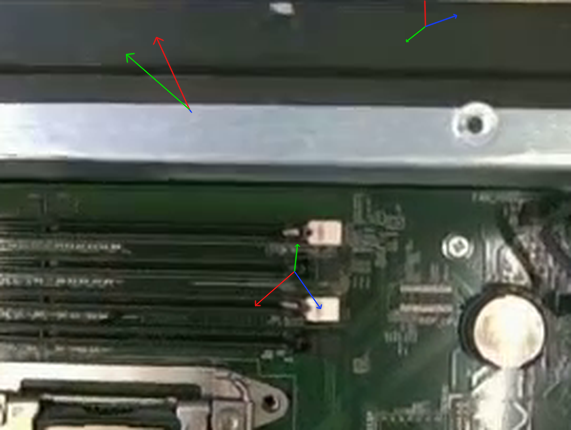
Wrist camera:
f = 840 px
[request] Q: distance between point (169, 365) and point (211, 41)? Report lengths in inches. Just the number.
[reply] 6.4
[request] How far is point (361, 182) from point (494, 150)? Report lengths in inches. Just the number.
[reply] 5.8
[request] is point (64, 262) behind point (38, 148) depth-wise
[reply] yes
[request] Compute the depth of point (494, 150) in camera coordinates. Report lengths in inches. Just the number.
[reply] 3.9
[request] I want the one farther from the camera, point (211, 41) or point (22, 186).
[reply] point (22, 186)
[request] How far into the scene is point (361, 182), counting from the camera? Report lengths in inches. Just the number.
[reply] 9.7
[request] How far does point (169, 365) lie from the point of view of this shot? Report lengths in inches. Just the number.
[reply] 9.5
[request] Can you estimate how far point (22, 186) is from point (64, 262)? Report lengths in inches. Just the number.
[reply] 1.0
